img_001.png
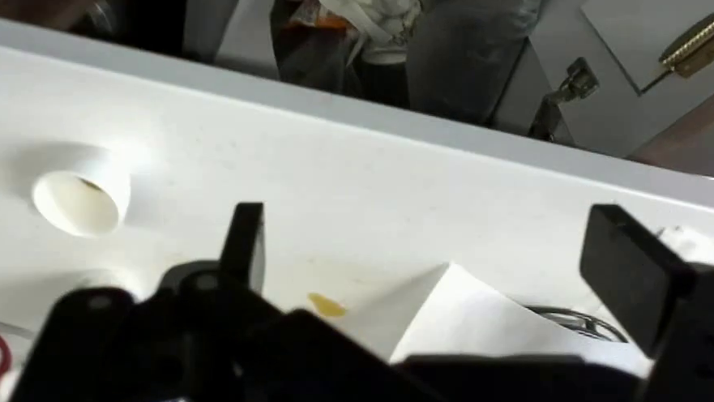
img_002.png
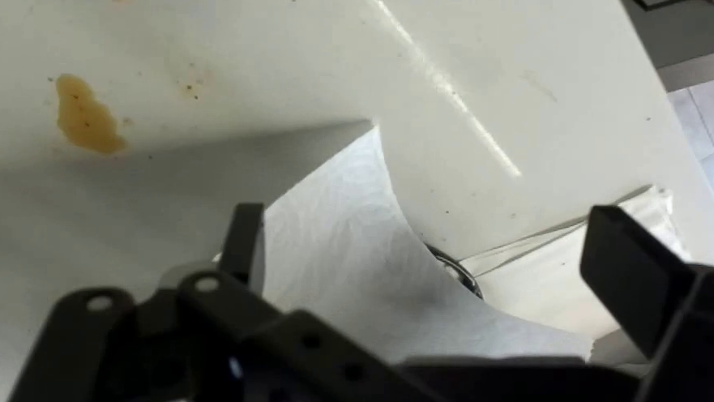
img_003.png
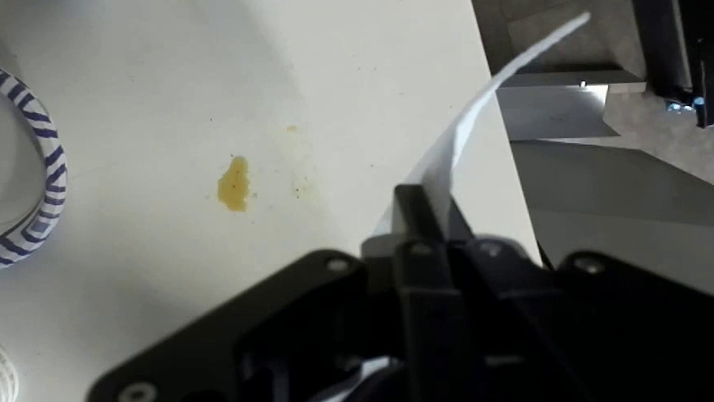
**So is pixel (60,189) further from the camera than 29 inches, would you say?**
No.

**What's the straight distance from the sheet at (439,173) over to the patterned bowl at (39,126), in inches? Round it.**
~12 inches.

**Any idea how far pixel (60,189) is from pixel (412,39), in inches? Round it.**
~10 inches.

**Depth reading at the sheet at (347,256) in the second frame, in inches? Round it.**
~11 inches.

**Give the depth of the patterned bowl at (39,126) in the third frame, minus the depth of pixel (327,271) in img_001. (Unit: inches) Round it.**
-6 inches.

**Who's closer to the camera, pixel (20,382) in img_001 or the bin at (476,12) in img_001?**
Pixel (20,382) in img_001.

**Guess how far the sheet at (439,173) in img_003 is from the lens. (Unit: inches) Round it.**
~6 inches.

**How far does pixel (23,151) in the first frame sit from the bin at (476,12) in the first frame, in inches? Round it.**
~21 inches.

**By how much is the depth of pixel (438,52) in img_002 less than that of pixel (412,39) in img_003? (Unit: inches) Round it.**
6 inches.

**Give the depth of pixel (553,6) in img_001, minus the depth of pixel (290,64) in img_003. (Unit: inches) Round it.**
10 inches.

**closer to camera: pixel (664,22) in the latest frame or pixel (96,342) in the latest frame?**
Pixel (96,342) in the latest frame.

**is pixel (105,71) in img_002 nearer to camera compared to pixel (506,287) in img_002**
Yes.

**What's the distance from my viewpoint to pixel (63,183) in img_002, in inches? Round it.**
~10 inches.

